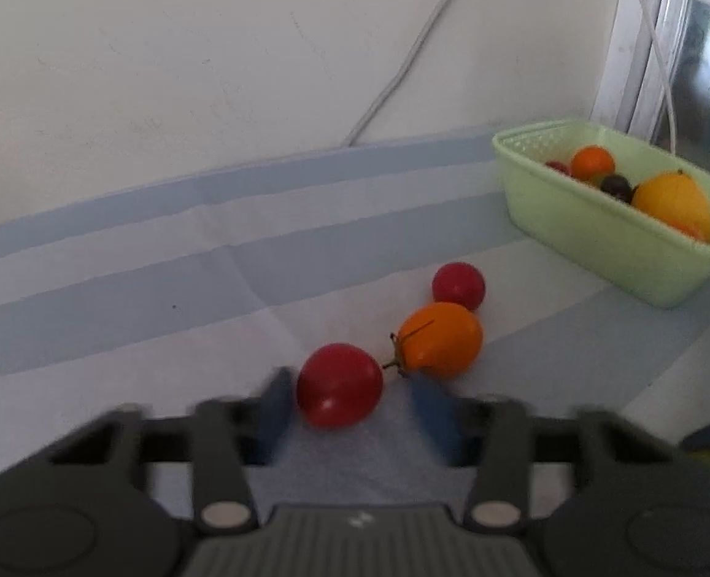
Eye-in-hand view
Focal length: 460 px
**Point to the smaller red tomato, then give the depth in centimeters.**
(459, 284), 20.1 cm

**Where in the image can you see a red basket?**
I can't spot any red basket.

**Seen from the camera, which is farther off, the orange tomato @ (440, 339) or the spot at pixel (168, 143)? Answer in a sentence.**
For the orange tomato @ (440, 339) versus the spot at pixel (168, 143), the deeper object is the spot at pixel (168, 143).

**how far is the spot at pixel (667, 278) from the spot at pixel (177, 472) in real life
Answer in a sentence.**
The actual distance between the spot at pixel (177, 472) and the spot at pixel (667, 278) is close to 24.7 cm.

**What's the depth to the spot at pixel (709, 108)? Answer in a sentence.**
Measured from the camera, the spot at pixel (709, 108) is 45.9 cm away.

